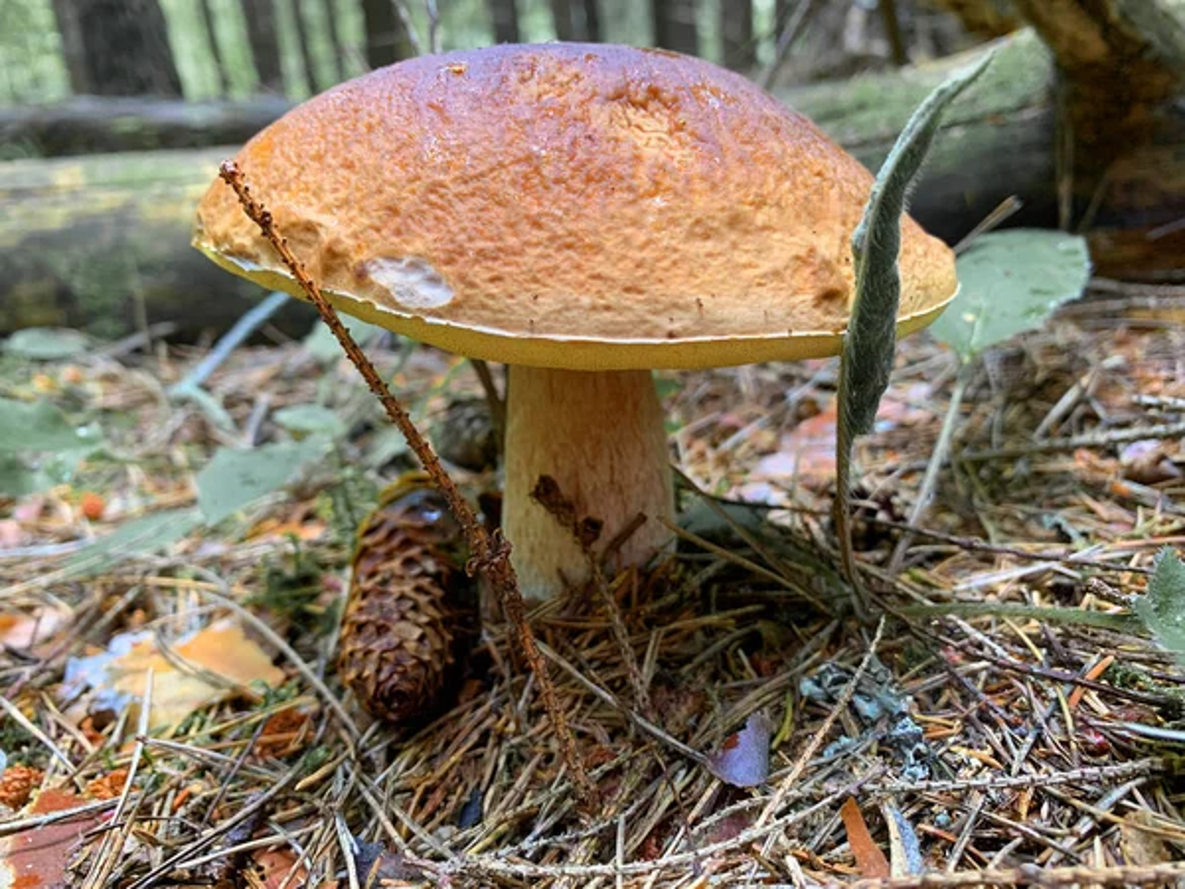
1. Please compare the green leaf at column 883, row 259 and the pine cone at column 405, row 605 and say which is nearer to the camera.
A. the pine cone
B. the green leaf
B. the green leaf
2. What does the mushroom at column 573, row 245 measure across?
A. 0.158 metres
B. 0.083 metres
A. 0.158 metres
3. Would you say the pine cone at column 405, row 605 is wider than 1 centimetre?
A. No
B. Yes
B. Yes
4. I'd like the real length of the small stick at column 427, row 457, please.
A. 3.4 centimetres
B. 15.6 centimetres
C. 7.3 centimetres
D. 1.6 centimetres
B. 15.6 centimetres
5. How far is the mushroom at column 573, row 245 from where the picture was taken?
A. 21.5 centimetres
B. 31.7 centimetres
A. 21.5 centimetres
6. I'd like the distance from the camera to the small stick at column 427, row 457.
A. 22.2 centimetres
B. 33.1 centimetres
A. 22.2 centimetres
